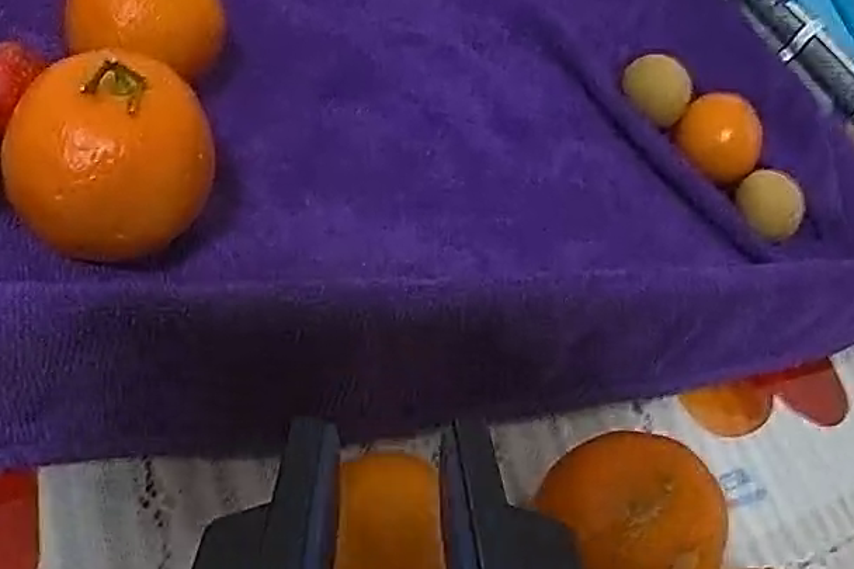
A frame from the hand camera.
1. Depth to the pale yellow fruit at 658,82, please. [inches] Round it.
About 12 in from the camera.
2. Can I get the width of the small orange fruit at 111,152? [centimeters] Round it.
Close to 4 cm.
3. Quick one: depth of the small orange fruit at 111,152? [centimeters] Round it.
Somewhere near 15 cm.
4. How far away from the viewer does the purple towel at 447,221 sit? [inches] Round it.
Somewhere near 9 in.
